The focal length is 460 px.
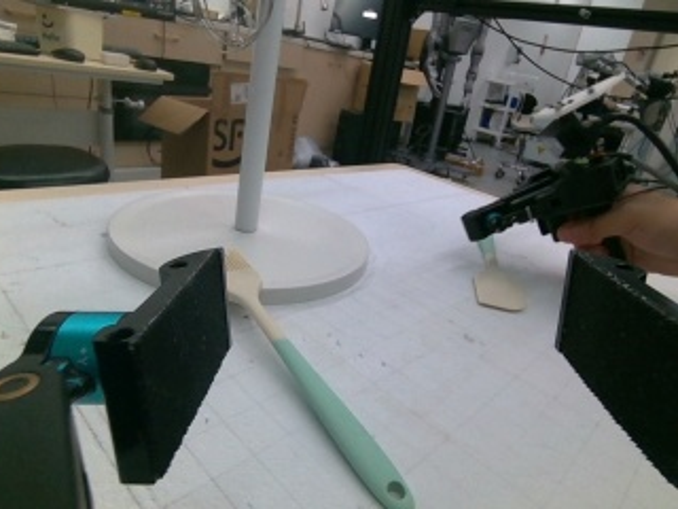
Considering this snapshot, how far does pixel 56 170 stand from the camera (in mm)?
1098

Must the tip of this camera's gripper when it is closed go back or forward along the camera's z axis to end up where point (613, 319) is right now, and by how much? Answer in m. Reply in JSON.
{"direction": "back", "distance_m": 0.028}

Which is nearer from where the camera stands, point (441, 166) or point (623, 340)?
point (623, 340)

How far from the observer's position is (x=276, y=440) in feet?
0.666

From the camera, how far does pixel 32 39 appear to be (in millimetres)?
1605

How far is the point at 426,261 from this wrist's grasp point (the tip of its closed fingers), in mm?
311

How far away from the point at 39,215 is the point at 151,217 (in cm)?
8.9

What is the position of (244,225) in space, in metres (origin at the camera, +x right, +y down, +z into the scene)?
(-0.077, -0.023, 0.379)

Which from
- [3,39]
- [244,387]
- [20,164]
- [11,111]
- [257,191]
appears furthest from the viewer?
[11,111]

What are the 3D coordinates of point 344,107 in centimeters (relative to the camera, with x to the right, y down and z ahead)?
(4.4, -113.6, 354.5)

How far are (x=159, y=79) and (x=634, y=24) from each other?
1.353m

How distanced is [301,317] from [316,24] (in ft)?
11.767

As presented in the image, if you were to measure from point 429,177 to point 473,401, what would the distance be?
54.6 cm

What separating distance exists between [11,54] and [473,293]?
158.5 centimetres

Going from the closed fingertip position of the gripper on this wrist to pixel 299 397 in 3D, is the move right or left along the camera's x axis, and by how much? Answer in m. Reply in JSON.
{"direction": "left", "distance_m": 0.032}

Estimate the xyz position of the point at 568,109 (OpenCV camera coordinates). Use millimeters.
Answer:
(188, -119, 369)

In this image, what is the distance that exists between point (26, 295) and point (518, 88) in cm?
467.6

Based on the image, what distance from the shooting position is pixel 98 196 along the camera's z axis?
1.422 feet

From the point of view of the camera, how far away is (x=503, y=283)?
0.395 metres

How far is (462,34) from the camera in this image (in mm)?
3365

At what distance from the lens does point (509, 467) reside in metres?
0.208

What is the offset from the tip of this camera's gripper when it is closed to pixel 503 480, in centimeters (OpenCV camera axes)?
(6.0, 9.3, 8.7)

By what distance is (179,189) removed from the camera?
452 mm

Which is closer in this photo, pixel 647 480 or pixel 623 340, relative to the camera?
pixel 623 340

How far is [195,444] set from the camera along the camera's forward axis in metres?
0.194

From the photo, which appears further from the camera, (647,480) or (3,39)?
(3,39)

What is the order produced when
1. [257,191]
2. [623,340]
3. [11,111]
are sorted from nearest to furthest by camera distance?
[623,340] < [257,191] < [11,111]
